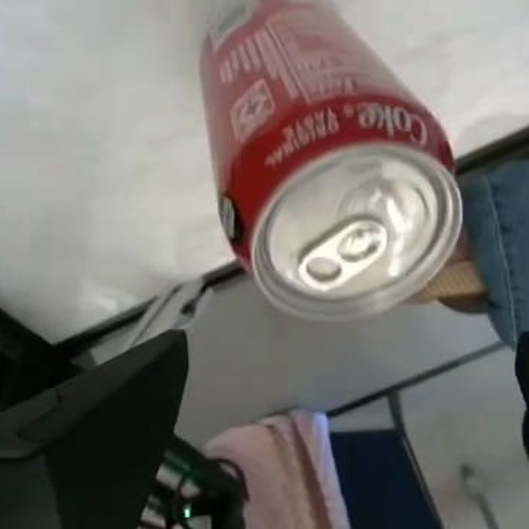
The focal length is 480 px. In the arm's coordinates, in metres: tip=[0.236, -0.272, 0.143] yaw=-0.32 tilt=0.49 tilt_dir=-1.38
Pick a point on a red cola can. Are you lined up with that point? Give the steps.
Red cola can: pixel (334, 191)
Going straight down, the gripper lands at: (235, 100)
Error right in the picture ≈ 0.006 m
Error up in the picture ≈ 0.025 m (as if seen from straight overhead; perspective puts the point's pixel below the landing spot)
Picture right, in the arm's axes = (cos(yaw), sin(yaw)) = (cos(-0.32), sin(-0.32)) = (0.949, -0.315)
Picture up, in the arm's axes = (-sin(yaw), cos(yaw)) = (0.315, 0.949)
Move = error right * picture right + error up * picture up = 0.006 * (0.949, -0.315) + 0.025 * (0.315, 0.949) = (0.014, 0.022) m
Target = tip + move = (0.236, -0.272) + (0.014, 0.022) = (0.250, -0.250) m
Distance to move = sqrt(0.014^2 + 0.022^2) = 0.026 m
Lined up (within 0.02 m)? 0.026 >= 0.02, so no
